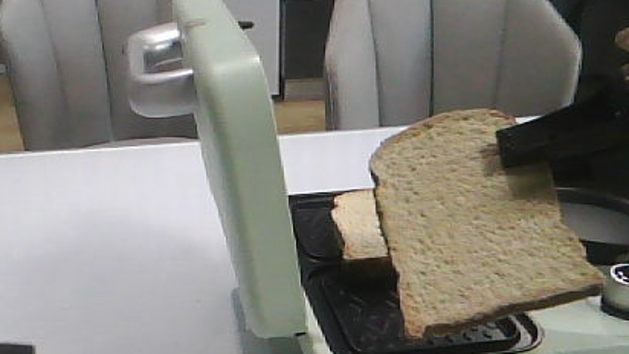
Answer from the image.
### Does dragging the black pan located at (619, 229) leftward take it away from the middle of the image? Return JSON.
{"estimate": "no"}

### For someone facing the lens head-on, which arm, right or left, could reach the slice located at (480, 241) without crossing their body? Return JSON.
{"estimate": "left"}

